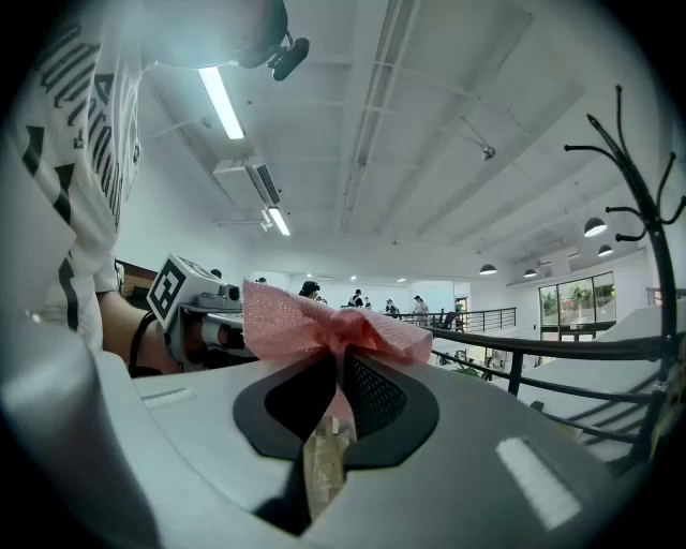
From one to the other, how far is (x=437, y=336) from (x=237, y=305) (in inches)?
67.32

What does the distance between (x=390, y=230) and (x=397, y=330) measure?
5.099 metres

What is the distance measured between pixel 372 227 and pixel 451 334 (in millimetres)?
3959

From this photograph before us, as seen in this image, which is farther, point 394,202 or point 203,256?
point 394,202

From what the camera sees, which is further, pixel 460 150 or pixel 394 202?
pixel 394 202

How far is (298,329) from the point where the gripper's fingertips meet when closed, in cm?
2.8

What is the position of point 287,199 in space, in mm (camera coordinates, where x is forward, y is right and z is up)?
(3385, -1265, 1544)

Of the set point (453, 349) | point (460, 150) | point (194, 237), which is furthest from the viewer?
point (453, 349)

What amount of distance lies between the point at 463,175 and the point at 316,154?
280.9cm

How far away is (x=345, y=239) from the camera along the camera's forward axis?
5107 millimetres

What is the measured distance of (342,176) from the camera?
8.786 feet

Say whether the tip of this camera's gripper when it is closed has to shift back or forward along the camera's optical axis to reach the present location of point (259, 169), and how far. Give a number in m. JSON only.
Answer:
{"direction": "forward", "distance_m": 1.687}

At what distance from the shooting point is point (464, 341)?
41.04 inches

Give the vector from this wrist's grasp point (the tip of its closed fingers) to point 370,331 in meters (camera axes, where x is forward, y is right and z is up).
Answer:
(0.003, 0.026, 0.008)

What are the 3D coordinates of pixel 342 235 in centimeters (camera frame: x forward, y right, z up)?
(505.2, -5.1, 105.0)

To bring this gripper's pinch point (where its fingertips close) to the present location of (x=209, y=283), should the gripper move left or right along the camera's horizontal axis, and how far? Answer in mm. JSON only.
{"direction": "left", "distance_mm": 151}

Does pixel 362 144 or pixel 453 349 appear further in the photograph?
pixel 453 349

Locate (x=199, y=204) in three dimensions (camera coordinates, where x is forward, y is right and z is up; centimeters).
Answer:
(251.8, -292.4, 130.5)

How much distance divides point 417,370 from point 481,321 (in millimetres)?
7224

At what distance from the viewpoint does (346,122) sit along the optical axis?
1687mm

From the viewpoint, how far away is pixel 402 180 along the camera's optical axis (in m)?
2.923

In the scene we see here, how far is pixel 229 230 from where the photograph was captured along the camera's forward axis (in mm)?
3570

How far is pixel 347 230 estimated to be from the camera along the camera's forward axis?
4.765 meters

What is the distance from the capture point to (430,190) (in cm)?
308.5

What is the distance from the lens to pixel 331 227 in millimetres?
4681

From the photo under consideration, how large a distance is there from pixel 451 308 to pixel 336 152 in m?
6.278

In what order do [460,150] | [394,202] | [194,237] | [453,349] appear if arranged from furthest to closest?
[453,349] > [394,202] > [194,237] > [460,150]
